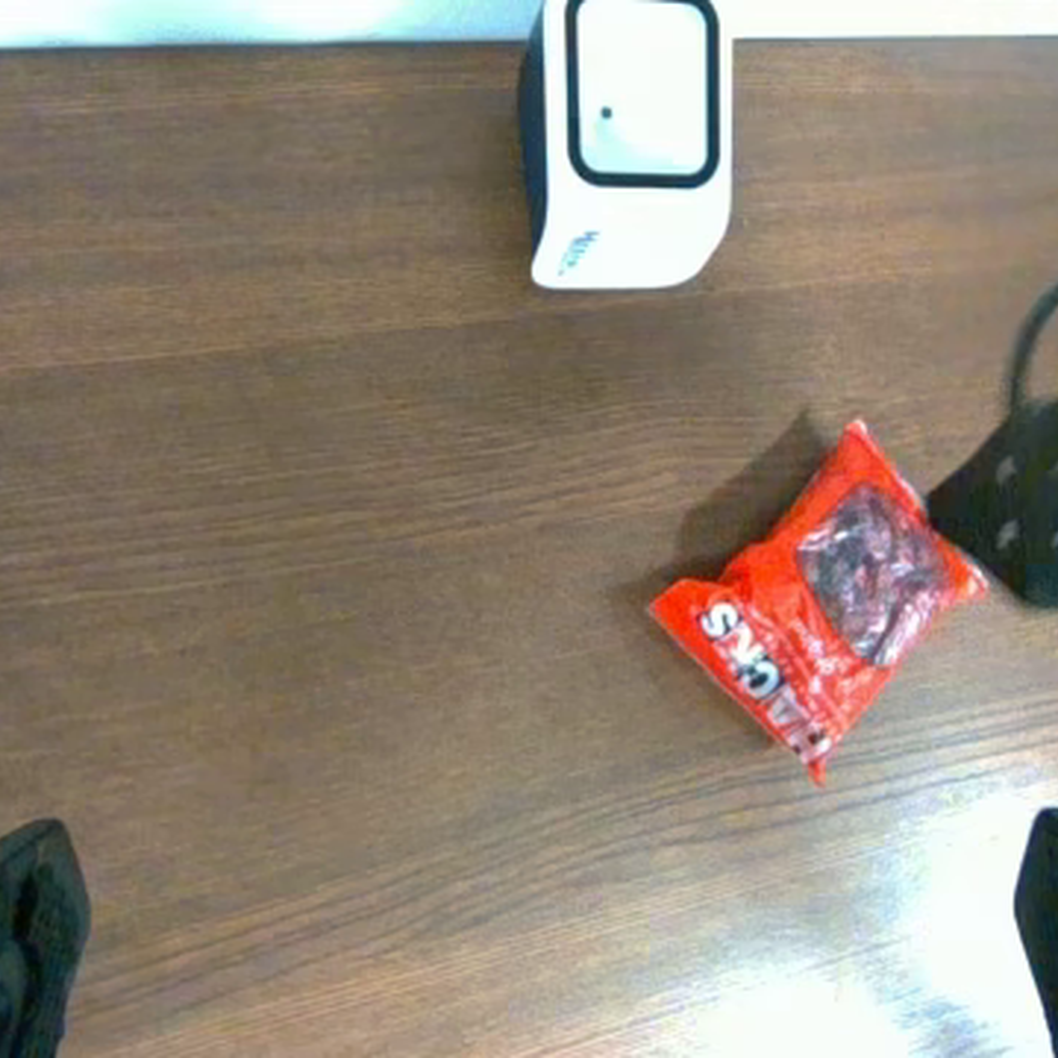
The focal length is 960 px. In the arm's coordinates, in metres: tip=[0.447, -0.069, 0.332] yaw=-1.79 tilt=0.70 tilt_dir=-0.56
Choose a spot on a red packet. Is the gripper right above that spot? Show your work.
Red packet: pixel (812, 615)
Where the gripper would land: (350, 751)
Error right in the image ≈ 0.211 m
Error up in the image ≈ 0.063 m
Image right, in the arm's axes = (cos(yaw), sin(yaw)) = (cos(-1.79), sin(-1.79)) = (-0.217, -0.976)
Image up, in the arm's axes = (-sin(yaw), cos(yaw)) = (0.976, -0.217)
Move = error right · image right + error up · image up = 0.211 · (-0.217, -0.976) + 0.063 · (0.976, -0.217) = (0.016, -0.220) m
Goal = tip + move = (0.447, -0.069) + (0.016, -0.220) = (0.463, -0.289) m
Length of the move = √(0.016² + (-0.220)²) = 0.221 m
Lined up (within 0.02 m)? 0.221 ≥ 0.02, so no
